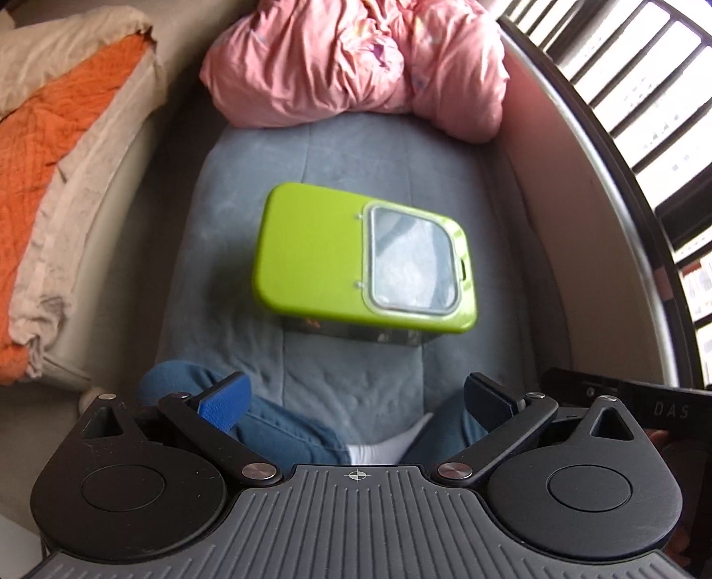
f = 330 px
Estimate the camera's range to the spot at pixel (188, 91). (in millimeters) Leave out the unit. 1001
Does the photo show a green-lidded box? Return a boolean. true
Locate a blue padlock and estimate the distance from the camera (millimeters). not in frame
